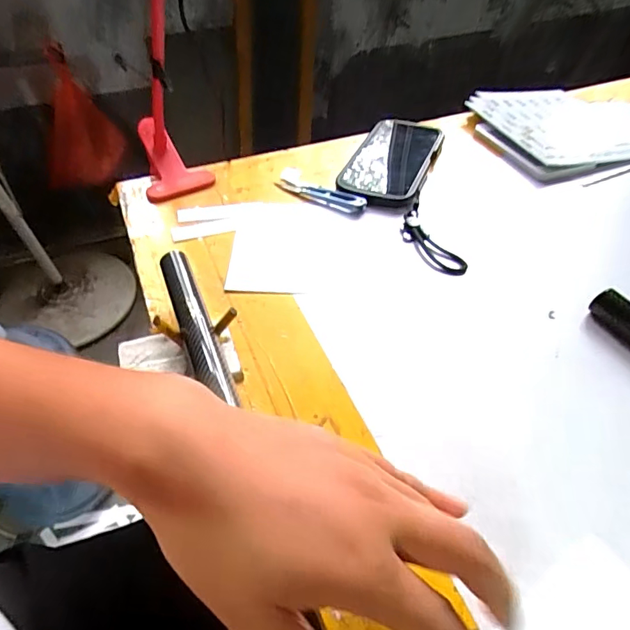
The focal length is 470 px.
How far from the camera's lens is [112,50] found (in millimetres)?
1228

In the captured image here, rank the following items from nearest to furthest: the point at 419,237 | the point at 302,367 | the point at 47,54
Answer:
1. the point at 302,367
2. the point at 419,237
3. the point at 47,54

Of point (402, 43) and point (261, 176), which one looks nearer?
point (261, 176)

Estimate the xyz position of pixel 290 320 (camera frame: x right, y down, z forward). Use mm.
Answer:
(-20, 4, 362)

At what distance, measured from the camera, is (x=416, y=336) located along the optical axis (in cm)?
45.0

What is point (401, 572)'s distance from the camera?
168mm

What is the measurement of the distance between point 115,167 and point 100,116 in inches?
5.64

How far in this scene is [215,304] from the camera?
37.5 centimetres

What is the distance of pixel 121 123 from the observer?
4.495ft

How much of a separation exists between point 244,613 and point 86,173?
146.1cm

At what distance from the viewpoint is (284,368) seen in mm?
335

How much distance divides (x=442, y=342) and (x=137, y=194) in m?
0.338

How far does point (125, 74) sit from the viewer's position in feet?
4.180

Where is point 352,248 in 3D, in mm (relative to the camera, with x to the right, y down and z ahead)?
(36, -66, 466)

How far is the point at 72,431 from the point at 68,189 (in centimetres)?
147.1

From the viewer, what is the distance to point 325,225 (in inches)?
18.53

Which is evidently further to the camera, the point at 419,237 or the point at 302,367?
the point at 419,237

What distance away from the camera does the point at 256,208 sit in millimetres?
469

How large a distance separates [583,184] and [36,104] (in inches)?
52.82

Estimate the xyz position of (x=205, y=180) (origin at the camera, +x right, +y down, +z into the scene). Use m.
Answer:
(-0.120, -0.146, 0.495)

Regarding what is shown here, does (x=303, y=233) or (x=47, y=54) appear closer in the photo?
(x=303, y=233)

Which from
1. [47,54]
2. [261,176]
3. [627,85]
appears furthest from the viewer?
[47,54]

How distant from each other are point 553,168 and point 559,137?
8.6 cm
